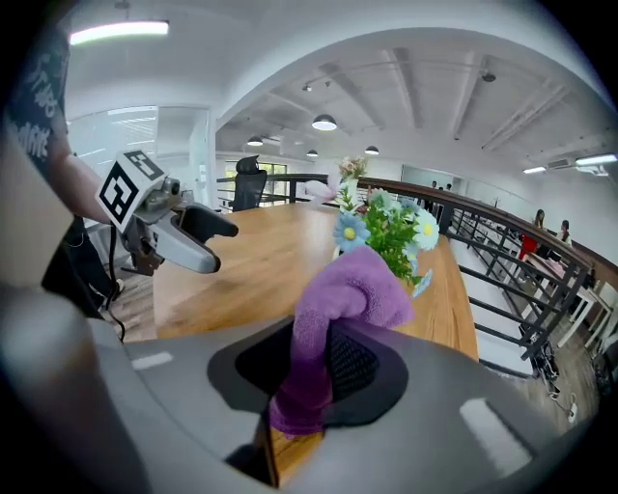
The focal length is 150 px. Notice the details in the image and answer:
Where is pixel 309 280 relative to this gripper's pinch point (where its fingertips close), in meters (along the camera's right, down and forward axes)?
(0.004, 0.017, 0.178)

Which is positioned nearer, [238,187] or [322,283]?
[322,283]

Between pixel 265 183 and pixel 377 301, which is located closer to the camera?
pixel 377 301

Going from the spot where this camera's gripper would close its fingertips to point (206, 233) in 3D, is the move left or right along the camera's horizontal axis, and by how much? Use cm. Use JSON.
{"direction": "left", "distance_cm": 17.8}

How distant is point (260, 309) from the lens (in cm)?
21.1

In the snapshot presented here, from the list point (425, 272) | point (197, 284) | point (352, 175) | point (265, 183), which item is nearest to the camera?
point (197, 284)

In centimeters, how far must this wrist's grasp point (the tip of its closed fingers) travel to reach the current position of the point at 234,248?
34.8

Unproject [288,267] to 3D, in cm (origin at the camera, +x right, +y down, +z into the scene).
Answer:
(-5.0, 5.1, 32.0)

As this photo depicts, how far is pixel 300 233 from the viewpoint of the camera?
0.52m

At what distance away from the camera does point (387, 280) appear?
10.0 centimetres

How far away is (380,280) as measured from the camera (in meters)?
0.10

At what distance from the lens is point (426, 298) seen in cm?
24.2

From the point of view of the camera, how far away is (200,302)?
20.2 centimetres

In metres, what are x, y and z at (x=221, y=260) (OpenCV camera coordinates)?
(-0.220, 0.037, 0.326)

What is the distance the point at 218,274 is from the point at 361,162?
2.385ft

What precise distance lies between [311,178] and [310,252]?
973 mm

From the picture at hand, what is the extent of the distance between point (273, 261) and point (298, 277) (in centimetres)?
8.1

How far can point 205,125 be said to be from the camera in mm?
1912

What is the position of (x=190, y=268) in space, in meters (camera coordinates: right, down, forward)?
(-0.143, 0.028, 0.144)

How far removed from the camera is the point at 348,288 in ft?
0.32

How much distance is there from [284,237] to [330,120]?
3.23 metres

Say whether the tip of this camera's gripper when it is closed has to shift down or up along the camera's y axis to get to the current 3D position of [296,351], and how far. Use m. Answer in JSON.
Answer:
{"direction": "down", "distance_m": 0.022}

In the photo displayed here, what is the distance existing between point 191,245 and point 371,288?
0.19 metres

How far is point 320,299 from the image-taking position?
9.4cm

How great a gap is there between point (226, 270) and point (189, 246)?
0.17m

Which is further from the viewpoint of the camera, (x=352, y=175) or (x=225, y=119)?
(x=225, y=119)

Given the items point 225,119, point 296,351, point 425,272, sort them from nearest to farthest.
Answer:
point 296,351, point 425,272, point 225,119
